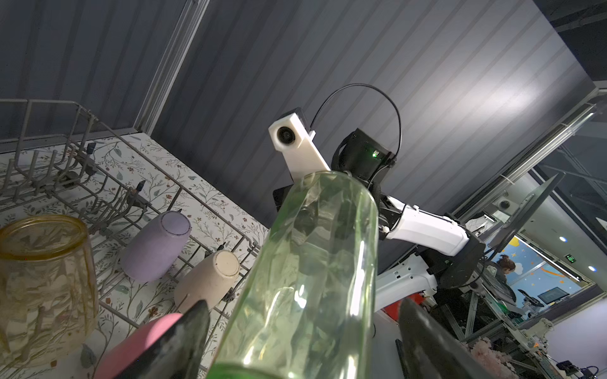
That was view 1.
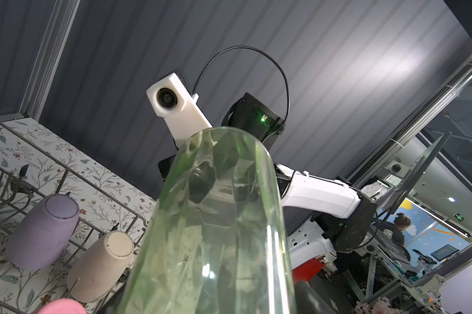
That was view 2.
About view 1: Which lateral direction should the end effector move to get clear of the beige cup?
right
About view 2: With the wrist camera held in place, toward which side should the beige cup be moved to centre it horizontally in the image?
right
